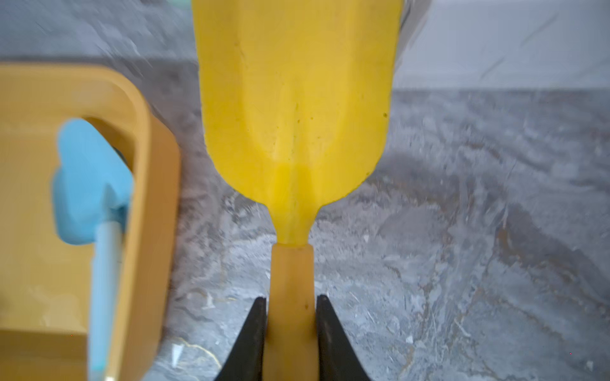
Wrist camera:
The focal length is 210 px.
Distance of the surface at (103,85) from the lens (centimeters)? Estimated at 16.9 cm.
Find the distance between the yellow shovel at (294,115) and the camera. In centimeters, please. About 10.0 cm.
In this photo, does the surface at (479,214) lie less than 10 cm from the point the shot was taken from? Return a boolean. false
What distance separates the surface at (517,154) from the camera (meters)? The surface at (517,154) sits about 0.209 m away.
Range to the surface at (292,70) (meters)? The surface at (292,70) sits about 0.099 m away.
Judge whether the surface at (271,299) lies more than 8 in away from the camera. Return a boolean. false
